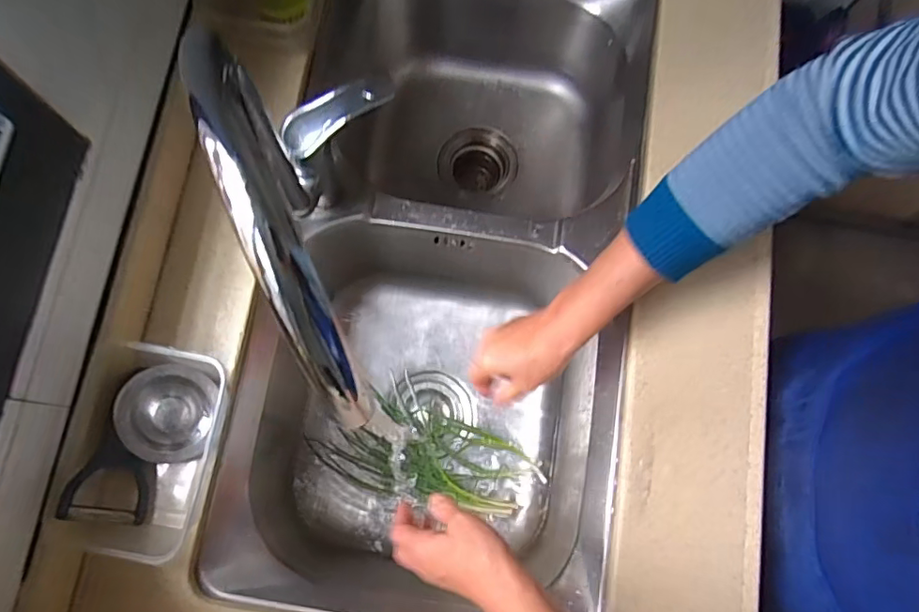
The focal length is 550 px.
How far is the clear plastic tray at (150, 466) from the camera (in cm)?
48.0
